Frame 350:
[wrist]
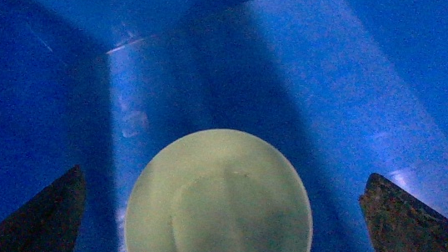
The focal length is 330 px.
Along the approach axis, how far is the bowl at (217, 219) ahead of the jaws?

about 4.0 inches

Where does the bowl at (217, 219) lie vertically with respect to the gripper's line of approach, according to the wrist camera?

5.3 inches down

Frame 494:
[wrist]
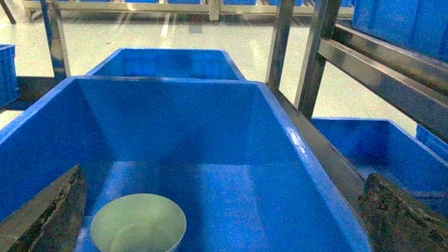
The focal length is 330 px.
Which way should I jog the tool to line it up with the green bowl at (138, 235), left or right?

left

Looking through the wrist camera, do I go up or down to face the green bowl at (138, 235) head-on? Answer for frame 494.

down

